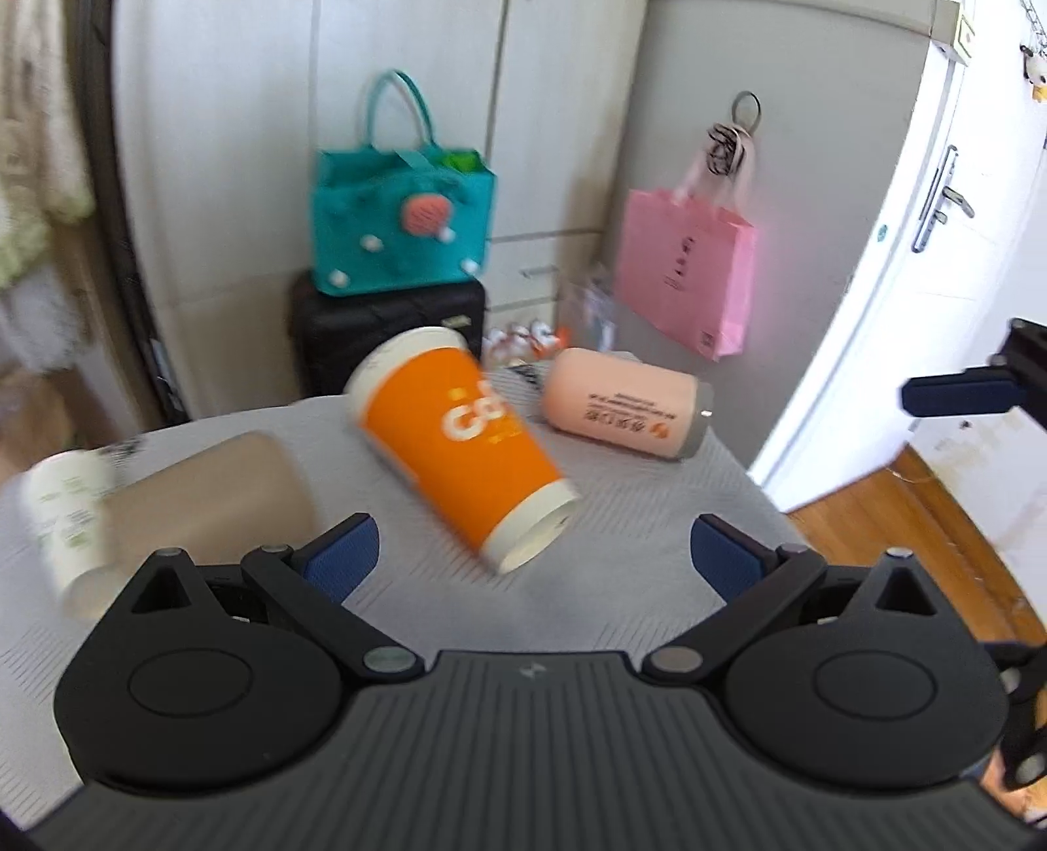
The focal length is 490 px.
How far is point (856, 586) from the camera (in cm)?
7.9
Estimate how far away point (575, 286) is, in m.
1.20
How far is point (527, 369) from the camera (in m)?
0.41
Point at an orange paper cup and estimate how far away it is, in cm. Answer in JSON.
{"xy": [462, 442], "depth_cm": 25.1}
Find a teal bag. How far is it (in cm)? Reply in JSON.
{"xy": [403, 217], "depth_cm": 66.8}
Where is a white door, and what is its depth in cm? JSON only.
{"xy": [917, 262], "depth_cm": 66.0}
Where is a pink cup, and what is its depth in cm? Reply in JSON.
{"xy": [622, 403], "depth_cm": 32.2}
